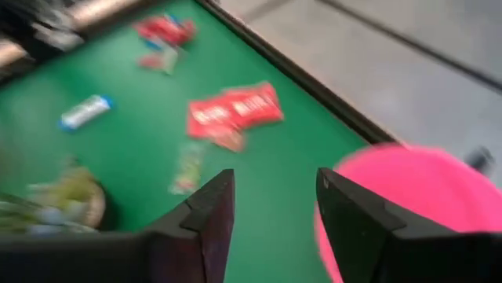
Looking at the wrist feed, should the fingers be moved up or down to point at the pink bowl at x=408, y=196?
down
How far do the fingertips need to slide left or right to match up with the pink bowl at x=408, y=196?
right: 0.137 metres
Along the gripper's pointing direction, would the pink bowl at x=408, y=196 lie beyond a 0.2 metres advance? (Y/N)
N
